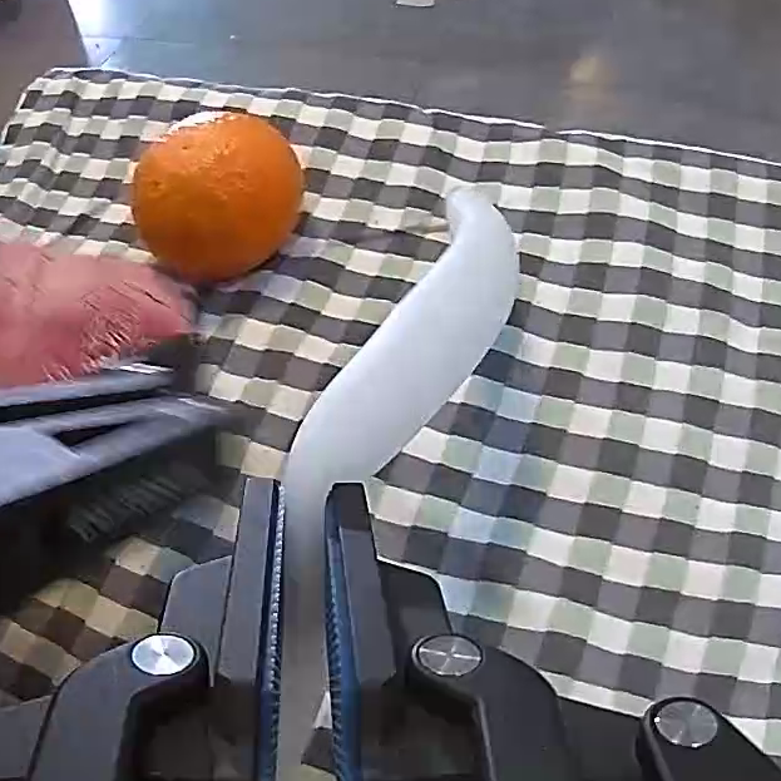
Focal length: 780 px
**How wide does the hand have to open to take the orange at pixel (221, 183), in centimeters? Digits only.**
5.4

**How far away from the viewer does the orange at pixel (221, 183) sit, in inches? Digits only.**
9.0

